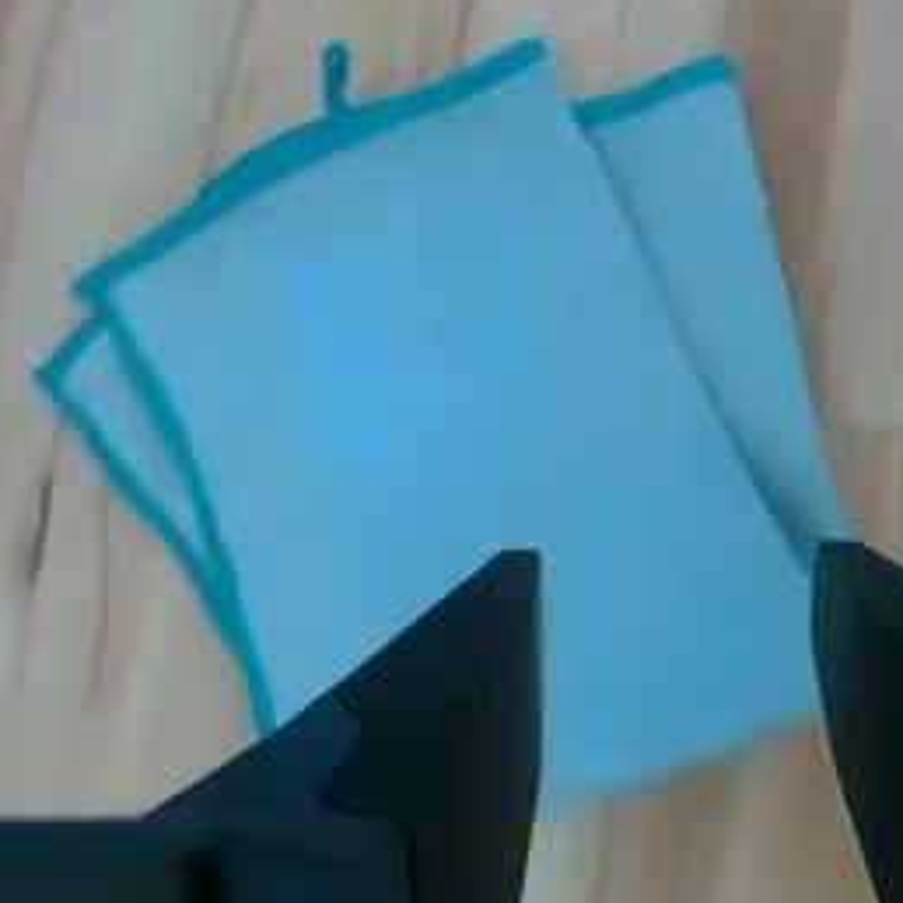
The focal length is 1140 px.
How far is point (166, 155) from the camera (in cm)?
34.6
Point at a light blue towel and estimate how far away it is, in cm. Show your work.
Position in the image: (383, 337)
Endpoints: (174, 549), (791, 343)
Span in pixels = √((791 - 174)² + (549 - 343)²) = 650 px
Actual span ≈ 18.5 cm
Distance = focal length × actual span / span in pixels = 1140 × 18.5 / 650 = 32.4 cm
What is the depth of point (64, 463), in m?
0.34
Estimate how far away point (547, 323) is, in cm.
32.1
